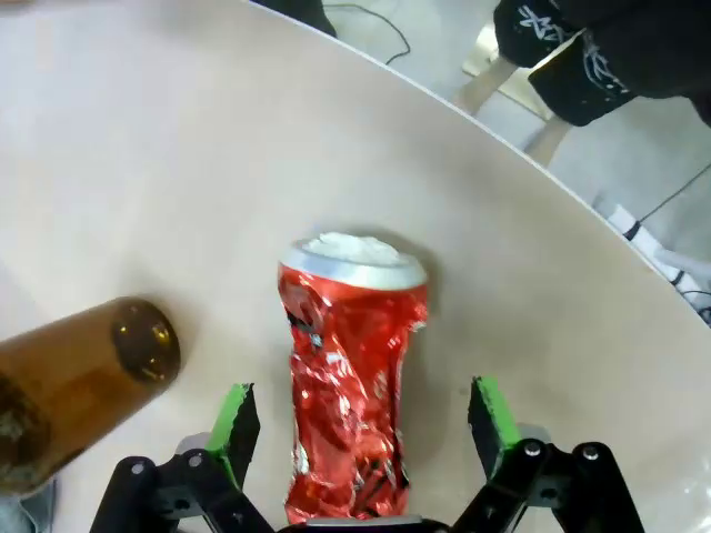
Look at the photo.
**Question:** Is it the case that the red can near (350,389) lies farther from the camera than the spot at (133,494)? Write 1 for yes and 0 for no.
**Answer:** 1

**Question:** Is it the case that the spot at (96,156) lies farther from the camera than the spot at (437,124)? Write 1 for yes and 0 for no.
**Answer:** 1

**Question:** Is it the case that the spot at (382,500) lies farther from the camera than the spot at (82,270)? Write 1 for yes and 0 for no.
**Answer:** 0

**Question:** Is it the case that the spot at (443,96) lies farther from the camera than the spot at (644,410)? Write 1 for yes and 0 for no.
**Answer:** 1

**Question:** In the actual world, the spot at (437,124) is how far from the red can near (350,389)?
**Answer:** around 0.111 metres

